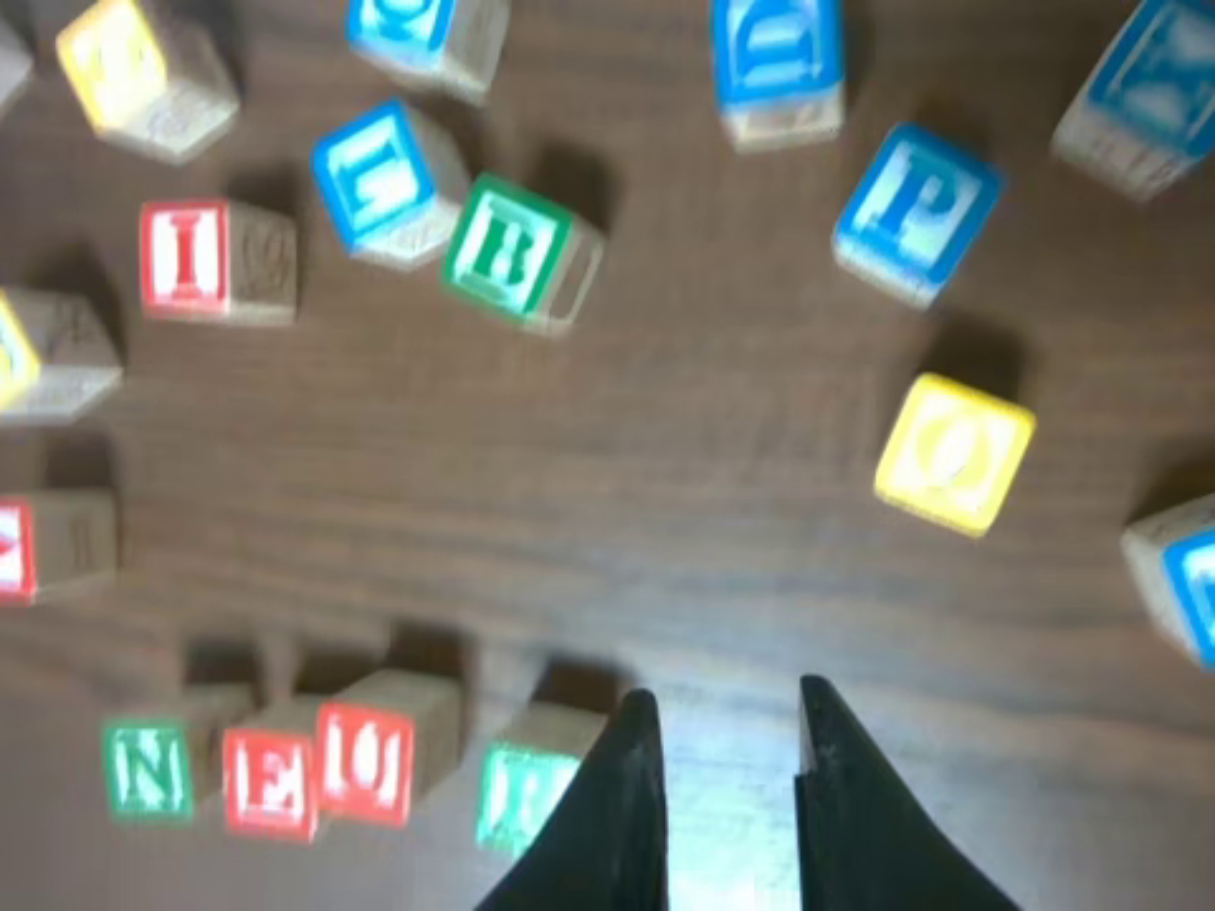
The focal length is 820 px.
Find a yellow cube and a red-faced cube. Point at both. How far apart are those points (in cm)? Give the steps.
Yellow cube: pixel (953, 456), depth ≈ 19.8 cm
Red-faced cube: pixel (216, 244), depth ≈ 23.4 cm
Difference across the image ≈ 20.9 cm
Depth difference = 23.4 - 19.8 = 3.6 cm
Total distance = √(difference across the image² + depth difference²) = √(20.9² + 3.6²) = 21.2 cm
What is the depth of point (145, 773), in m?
0.249
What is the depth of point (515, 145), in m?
0.247
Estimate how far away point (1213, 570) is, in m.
0.188
